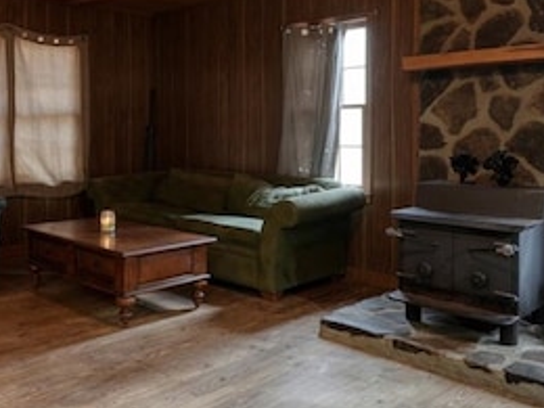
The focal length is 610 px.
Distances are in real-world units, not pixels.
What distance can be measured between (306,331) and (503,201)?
1328 millimetres

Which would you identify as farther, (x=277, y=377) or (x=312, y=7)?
(x=312, y=7)

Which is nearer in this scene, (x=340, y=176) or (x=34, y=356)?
(x=34, y=356)

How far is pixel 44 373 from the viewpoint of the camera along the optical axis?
2883 millimetres

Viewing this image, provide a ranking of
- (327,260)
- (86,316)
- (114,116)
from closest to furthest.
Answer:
(86,316), (327,260), (114,116)

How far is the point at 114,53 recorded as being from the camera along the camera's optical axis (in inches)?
232

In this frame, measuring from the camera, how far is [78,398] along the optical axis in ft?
8.72

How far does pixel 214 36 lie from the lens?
5.71 metres

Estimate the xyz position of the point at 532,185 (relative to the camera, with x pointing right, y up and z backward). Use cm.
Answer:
(150, 14, -398)

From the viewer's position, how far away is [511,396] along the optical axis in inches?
119

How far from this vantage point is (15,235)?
5.22 m

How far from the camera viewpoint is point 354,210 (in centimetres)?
469

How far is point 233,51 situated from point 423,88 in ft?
6.25

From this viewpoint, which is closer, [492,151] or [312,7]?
[492,151]

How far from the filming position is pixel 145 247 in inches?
143

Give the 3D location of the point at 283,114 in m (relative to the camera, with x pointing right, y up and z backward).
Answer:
(0.07, 0.76, -5.13)

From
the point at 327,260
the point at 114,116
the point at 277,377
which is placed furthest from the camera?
the point at 114,116

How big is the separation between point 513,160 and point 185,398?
2356mm

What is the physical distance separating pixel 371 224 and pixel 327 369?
1785 millimetres

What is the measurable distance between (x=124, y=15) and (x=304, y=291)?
3.35 meters

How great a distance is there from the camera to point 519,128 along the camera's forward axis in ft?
13.2

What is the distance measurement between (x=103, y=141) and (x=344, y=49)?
2540 millimetres

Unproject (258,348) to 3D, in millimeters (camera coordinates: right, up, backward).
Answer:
(-99, -756, -3408)
